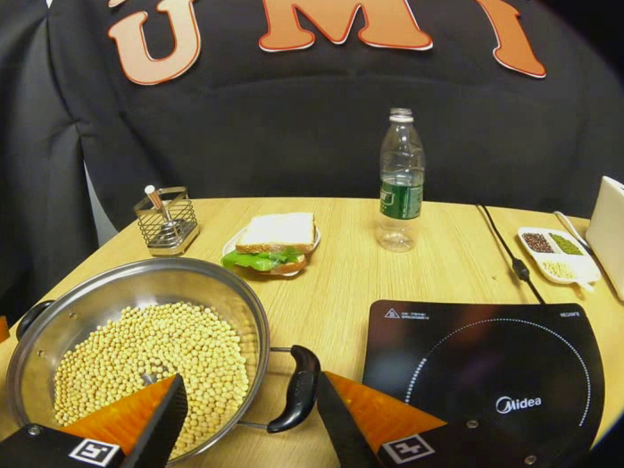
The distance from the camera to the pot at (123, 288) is 28.4 centimeters.
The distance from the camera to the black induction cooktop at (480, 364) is 19.1 centimeters.
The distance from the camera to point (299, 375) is 17.6 centimeters.
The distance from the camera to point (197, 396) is 20.8 centimeters.
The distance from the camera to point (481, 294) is 33.6 centimeters.
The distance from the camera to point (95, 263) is 43.4 centimeters.
